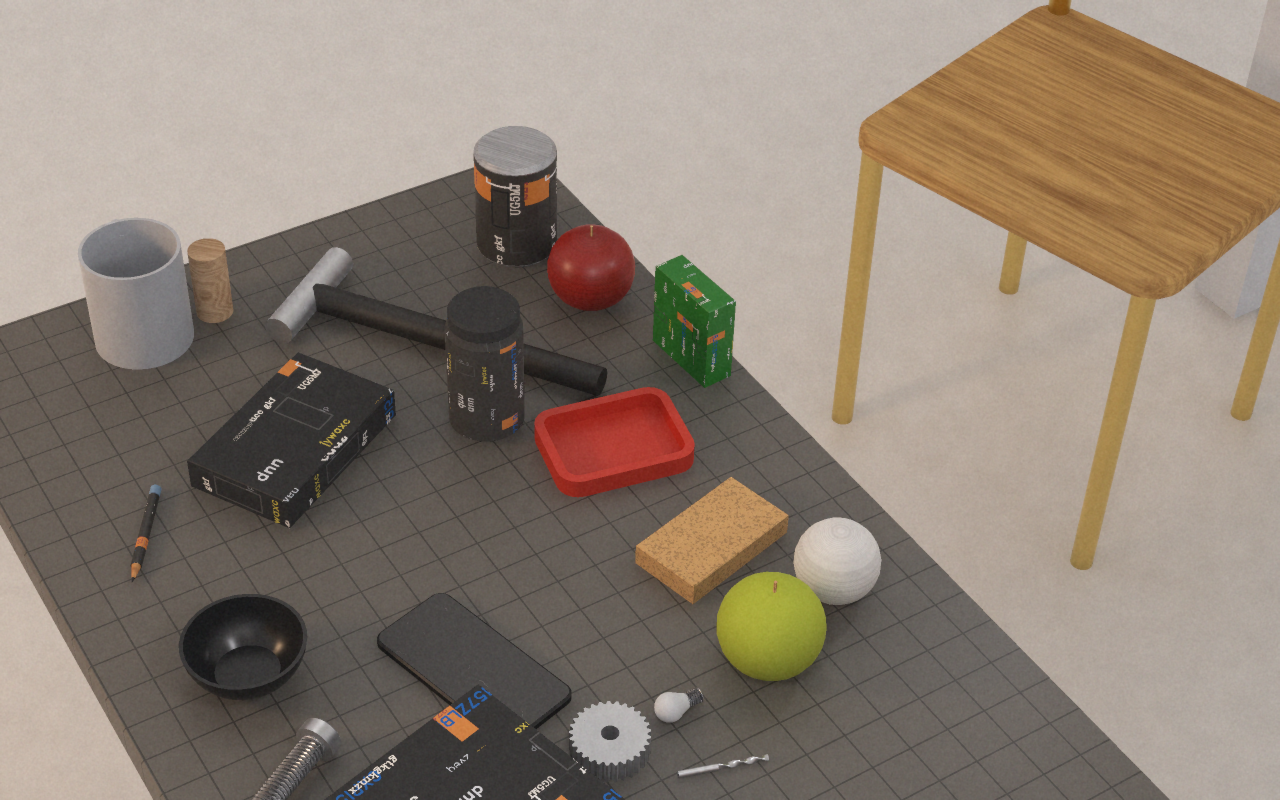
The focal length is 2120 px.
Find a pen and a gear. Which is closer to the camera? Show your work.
Pen: at (145, 530), depth: about 166.7 cm
Gear: at (610, 740), depth: about 150.9 cm
Depths: 150.9 < 166.7
Closer: gear
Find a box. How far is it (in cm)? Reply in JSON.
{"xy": [711, 539], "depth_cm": 165.7}
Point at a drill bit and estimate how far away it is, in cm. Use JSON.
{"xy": [719, 766], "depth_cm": 151.4}
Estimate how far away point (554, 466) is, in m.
1.719
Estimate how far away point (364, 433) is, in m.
1.744
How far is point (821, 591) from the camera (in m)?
1.604
